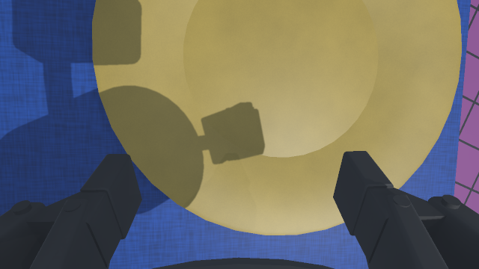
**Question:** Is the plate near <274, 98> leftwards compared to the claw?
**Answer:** no

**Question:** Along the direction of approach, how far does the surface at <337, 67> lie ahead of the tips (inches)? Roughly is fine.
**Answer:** 4 inches

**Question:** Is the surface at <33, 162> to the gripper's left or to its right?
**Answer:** left

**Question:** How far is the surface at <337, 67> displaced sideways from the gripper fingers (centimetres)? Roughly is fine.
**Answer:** right by 8 centimetres

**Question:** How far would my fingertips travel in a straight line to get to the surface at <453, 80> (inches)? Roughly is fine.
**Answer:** 7 inches

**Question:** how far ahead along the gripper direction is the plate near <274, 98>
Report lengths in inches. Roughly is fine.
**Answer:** 4 inches

